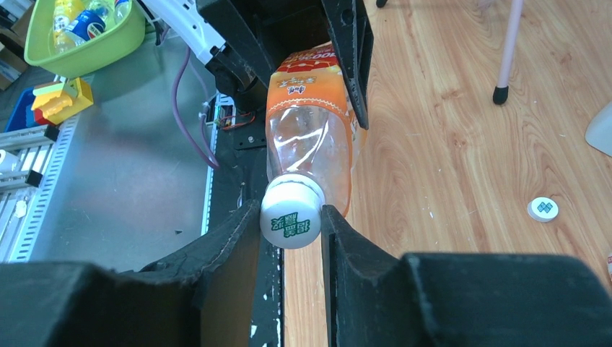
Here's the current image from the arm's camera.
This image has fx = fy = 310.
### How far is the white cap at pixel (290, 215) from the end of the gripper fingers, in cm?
1.0

